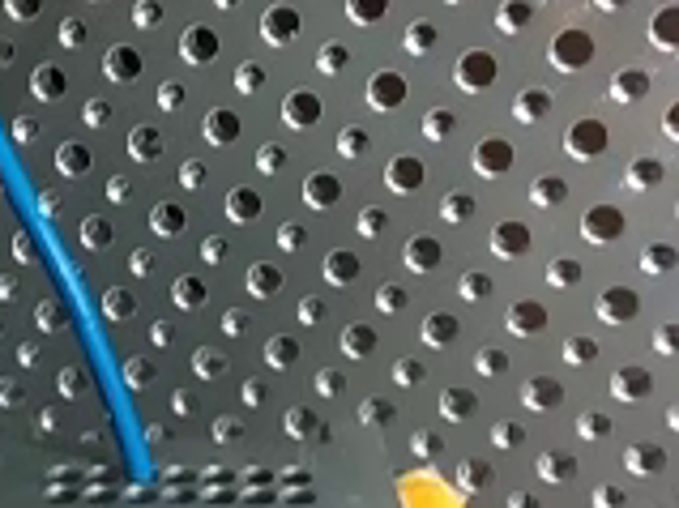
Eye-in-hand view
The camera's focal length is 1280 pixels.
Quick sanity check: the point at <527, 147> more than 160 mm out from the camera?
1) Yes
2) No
1) Yes

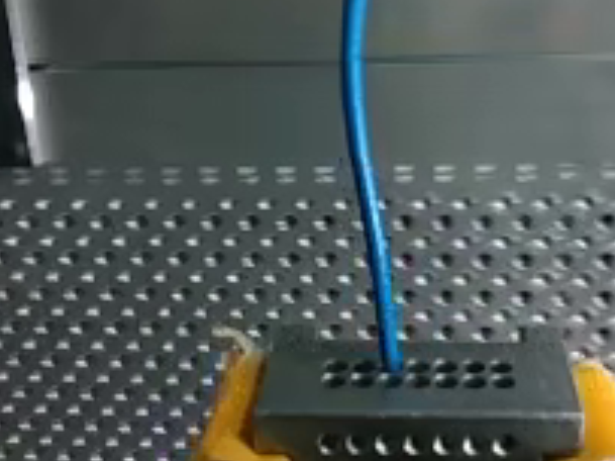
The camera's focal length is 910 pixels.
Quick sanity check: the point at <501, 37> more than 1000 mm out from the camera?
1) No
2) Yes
1) No

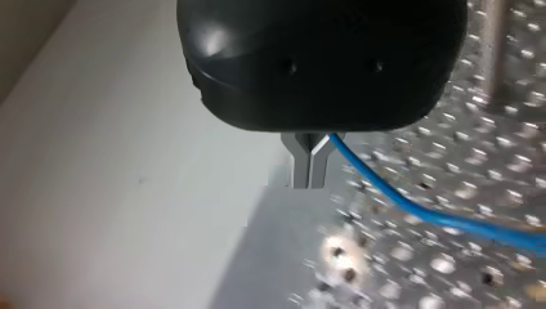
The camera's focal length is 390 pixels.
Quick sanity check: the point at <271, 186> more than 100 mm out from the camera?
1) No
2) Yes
2) Yes

